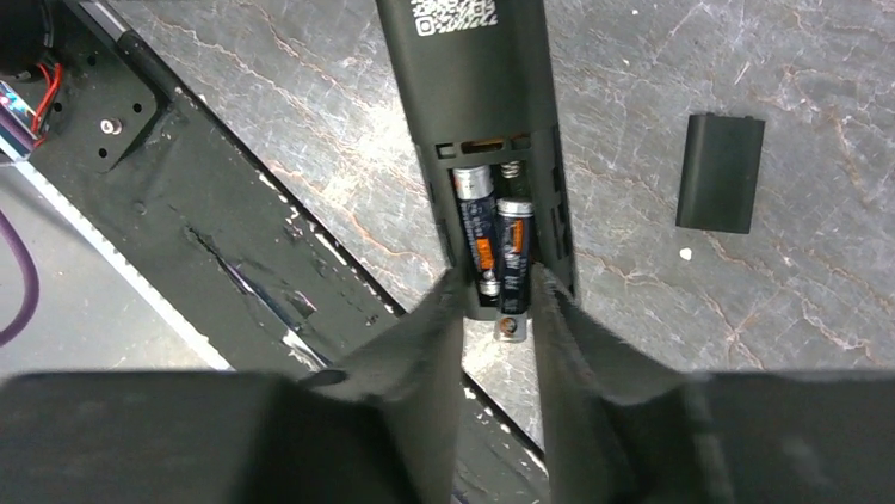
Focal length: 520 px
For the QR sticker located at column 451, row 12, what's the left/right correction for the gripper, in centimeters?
1.0 centimeters to the left

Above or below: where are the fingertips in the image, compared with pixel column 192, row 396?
above

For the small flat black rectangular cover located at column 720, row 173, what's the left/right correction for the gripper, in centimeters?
11.9 centimeters to the right

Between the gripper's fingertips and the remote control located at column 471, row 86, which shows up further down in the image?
the gripper's fingertips

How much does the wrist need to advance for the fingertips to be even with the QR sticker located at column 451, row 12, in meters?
0.028 meters

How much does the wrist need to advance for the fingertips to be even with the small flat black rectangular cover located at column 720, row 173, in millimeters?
114 millimeters

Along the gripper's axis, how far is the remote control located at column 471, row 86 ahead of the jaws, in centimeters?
2.1 centimeters

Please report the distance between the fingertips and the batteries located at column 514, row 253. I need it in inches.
0.4 inches

